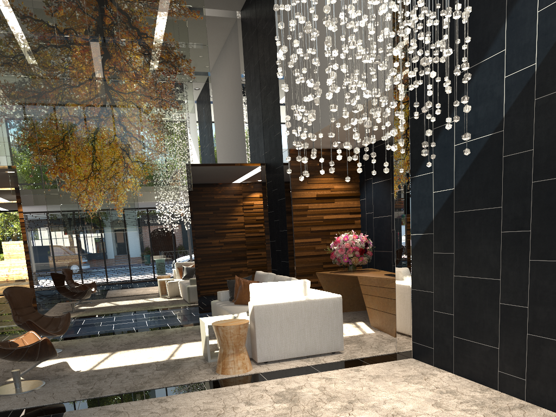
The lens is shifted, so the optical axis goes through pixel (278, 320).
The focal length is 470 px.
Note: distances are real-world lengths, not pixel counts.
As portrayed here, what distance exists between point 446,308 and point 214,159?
5956 mm

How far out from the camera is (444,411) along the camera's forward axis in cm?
348

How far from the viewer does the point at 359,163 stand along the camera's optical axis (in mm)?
3724

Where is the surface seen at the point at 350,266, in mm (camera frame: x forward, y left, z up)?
(7494, -1160, 866)

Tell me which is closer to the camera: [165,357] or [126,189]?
[165,357]

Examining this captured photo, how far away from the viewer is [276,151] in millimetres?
8398

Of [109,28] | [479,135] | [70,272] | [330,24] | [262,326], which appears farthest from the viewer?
[70,272]

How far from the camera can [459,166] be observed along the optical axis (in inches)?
157

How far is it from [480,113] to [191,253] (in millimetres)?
6135

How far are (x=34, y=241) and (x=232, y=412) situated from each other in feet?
20.2

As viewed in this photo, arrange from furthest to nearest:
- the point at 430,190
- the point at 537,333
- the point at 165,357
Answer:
1. the point at 165,357
2. the point at 430,190
3. the point at 537,333

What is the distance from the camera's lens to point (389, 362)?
4869 mm

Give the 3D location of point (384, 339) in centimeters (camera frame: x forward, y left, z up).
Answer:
(591, -135, -24)

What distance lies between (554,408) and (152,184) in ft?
21.4

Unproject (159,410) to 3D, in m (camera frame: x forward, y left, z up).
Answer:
(3.87, 0.98, -0.74)

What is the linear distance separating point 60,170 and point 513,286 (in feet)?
21.7

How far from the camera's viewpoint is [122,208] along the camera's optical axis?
24.8 feet

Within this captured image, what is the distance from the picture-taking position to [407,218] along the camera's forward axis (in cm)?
479

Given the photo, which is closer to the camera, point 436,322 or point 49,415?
point 49,415

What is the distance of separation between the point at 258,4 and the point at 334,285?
17.2ft

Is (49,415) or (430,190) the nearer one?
(49,415)

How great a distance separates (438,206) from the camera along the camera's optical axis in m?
4.30

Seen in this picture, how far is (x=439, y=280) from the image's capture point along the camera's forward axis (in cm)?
441
